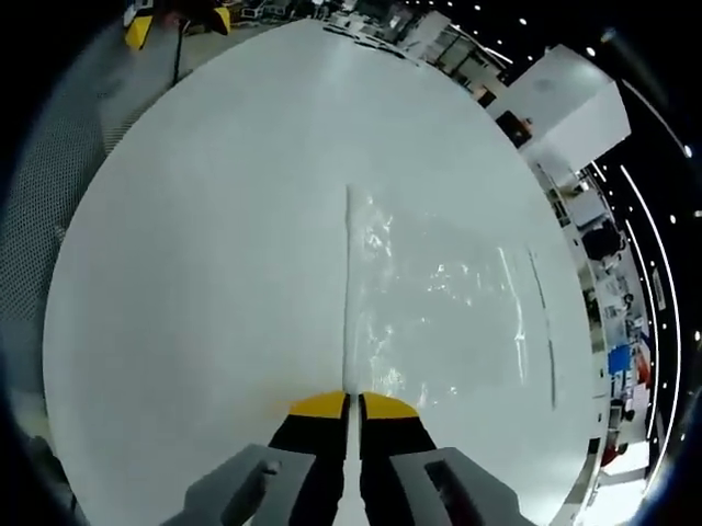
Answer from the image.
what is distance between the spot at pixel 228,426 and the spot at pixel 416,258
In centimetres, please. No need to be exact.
17 cm.
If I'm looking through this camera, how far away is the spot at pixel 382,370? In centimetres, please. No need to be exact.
14 cm.
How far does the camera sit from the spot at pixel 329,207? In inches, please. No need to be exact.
6 in.
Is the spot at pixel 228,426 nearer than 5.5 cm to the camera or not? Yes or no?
No.
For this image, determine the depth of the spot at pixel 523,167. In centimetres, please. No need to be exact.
66 cm.
